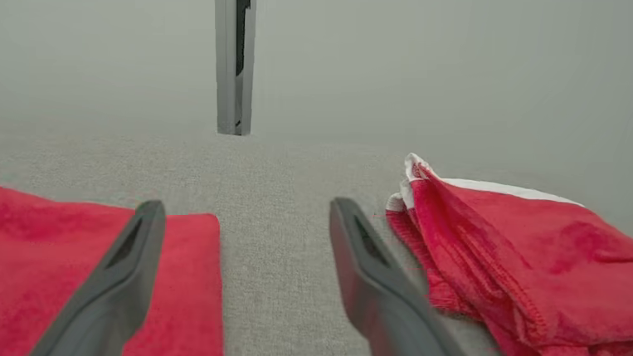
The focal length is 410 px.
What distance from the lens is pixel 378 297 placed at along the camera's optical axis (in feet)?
0.27

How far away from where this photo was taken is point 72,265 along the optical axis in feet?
0.75

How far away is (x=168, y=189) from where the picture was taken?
330mm

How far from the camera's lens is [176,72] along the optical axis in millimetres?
594

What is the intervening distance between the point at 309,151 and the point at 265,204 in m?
0.10

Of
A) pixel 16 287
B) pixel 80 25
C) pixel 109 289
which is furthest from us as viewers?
pixel 80 25

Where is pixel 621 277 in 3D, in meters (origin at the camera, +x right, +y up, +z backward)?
(0.185, -0.060, -0.286)

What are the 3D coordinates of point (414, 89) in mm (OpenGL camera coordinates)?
(146, 136, -644)

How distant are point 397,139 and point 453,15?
0.658ft

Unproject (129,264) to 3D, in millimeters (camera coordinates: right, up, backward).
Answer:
(-38, -18, -79)

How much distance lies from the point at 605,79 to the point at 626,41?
0.06 metres

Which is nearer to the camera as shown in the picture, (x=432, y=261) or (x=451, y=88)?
(x=432, y=261)

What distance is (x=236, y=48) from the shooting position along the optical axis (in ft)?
1.93

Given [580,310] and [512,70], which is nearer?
[580,310]

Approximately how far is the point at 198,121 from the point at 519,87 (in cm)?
49.3

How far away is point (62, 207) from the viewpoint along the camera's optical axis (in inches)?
10.45

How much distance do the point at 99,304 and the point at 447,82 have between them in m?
0.64

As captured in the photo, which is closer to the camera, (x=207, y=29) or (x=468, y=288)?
(x=468, y=288)

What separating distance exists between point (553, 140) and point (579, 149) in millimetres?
49

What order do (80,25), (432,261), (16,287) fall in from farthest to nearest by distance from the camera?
(80,25), (432,261), (16,287)

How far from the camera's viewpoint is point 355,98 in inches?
25.25

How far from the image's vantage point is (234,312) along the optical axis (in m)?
0.25

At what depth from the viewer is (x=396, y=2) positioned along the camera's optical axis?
1.890 feet
